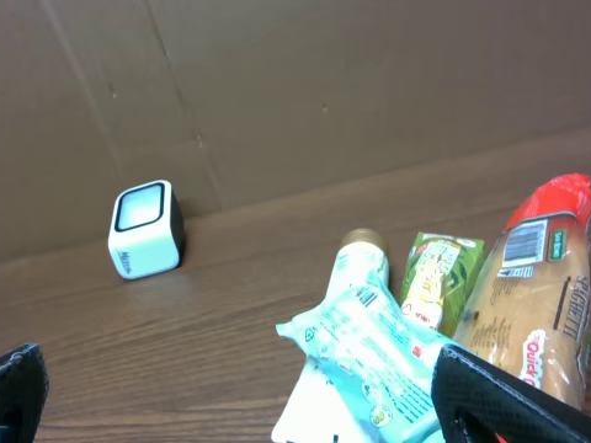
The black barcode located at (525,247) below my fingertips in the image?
Nope.
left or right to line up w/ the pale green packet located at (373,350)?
That's right.
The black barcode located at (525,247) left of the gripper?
nope
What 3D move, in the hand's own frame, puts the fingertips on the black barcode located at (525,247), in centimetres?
The TCP reaches the black barcode located at (525,247) after a tool-frame translation of 21.1 centimetres right, 6.9 centimetres down and 18.7 centimetres forward.
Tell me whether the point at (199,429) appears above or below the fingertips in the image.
The point at (199,429) appears below the fingertips in the image.
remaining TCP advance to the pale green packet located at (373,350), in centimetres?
About 11.2 centimetres along the axis.
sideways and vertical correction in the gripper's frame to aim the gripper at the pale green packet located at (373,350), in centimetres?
The gripper should go 8.0 centimetres right and 9.8 centimetres down.
